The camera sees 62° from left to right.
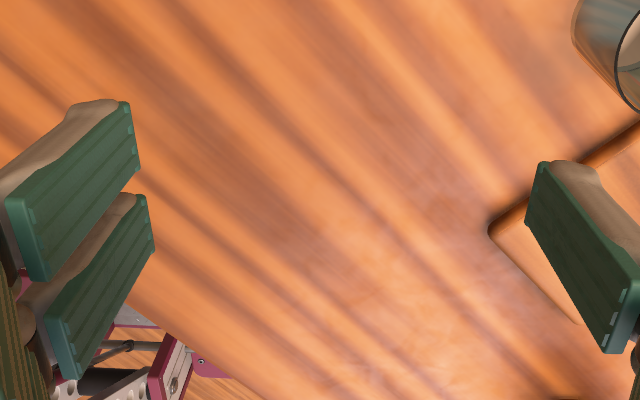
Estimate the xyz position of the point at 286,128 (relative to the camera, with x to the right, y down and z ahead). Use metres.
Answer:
(-0.023, -0.048, 0.361)

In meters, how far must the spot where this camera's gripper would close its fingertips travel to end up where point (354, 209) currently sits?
0.258

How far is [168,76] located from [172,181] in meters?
0.078

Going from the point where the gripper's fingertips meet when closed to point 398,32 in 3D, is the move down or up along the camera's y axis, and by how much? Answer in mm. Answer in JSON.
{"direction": "up", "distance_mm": 102}

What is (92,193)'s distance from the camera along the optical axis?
0.111m

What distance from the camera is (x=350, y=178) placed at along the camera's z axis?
377mm

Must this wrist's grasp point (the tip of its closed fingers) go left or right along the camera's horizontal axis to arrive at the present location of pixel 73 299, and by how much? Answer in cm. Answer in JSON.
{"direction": "left", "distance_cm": 5.3}

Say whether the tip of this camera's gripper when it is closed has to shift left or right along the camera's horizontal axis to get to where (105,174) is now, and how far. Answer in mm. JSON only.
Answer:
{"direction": "left", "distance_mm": 51}

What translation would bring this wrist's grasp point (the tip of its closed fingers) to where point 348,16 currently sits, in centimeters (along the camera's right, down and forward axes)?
(1.4, -11.1, 18.9)

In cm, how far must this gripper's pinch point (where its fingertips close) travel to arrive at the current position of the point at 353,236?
27.1

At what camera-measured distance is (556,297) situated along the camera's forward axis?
39.7 centimetres

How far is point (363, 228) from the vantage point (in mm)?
398

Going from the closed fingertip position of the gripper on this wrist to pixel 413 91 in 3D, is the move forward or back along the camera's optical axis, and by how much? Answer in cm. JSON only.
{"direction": "forward", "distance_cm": 21.0}

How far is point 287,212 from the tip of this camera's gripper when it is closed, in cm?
26.4

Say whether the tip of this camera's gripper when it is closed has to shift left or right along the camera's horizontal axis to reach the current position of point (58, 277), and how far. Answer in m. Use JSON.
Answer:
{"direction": "left", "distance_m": 0.058}

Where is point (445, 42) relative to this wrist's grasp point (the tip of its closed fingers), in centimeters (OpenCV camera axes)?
(7.3, -9.7, 19.3)

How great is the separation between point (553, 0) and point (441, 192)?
13.9 cm

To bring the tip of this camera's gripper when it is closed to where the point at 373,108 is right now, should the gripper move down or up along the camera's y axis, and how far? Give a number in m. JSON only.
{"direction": "up", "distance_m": 0.060}

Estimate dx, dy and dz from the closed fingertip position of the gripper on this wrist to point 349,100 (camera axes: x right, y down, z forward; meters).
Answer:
(0.016, -0.065, 0.216)

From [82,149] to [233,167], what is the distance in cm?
27.2
